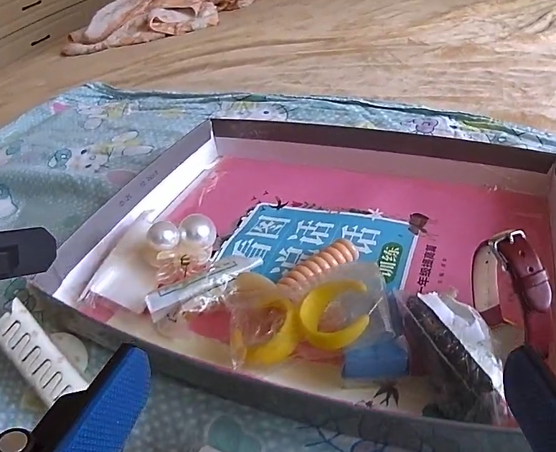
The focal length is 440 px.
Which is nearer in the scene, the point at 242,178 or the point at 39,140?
the point at 242,178

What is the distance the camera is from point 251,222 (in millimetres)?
318

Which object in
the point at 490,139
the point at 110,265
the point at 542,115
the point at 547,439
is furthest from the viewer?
the point at 542,115

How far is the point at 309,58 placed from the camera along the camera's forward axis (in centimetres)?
61.4

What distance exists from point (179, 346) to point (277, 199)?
0.473 ft

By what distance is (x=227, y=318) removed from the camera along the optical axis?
0.806 ft

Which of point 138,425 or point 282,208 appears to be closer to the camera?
point 138,425

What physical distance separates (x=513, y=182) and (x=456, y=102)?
0.176 meters

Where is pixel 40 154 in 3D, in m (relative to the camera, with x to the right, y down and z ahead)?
(-0.293, -0.086, 0.480)

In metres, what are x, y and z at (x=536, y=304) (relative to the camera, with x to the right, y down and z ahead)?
(0.102, 0.032, 0.153)

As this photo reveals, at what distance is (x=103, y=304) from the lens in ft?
0.844

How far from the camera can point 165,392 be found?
21.6 centimetres

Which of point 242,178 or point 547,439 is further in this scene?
point 242,178

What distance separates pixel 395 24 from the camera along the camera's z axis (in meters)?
0.754

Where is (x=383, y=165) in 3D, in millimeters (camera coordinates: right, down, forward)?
(83, -49, 342)

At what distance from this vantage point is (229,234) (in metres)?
0.311

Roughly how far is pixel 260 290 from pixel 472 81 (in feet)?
1.381

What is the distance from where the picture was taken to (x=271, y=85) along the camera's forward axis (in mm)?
539

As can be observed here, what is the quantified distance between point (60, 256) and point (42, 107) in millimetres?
455

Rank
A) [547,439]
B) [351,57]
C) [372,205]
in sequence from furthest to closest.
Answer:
[351,57] > [372,205] > [547,439]

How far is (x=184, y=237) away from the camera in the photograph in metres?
0.266

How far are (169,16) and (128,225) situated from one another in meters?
0.851

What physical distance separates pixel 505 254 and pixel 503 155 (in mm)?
166
